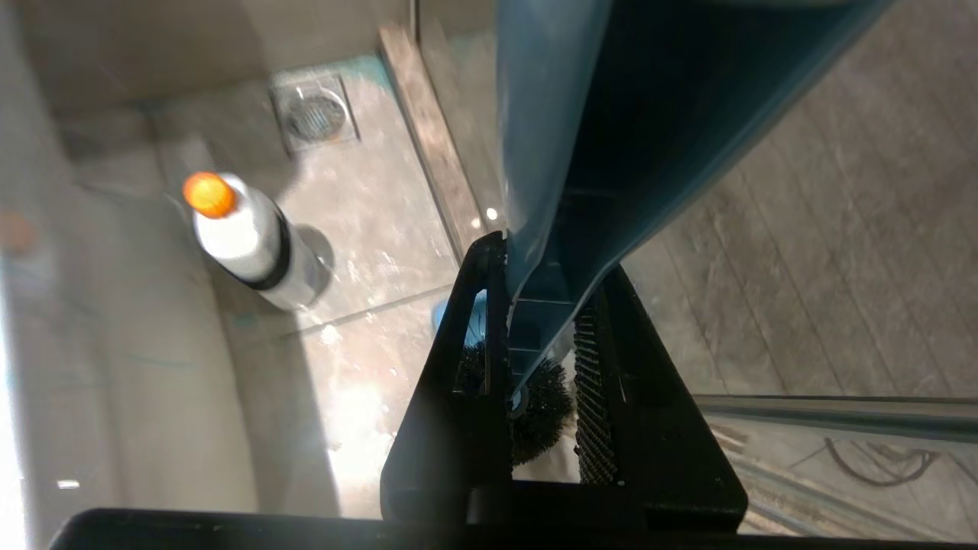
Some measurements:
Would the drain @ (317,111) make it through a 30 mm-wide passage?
no
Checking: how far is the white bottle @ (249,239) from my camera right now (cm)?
Depth: 38.5 cm.
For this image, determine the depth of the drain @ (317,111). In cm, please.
Maybe 61.7 cm.
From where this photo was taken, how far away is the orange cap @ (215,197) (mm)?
353 mm.
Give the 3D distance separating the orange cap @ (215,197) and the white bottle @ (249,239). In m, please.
Best guess: 0.043 m.
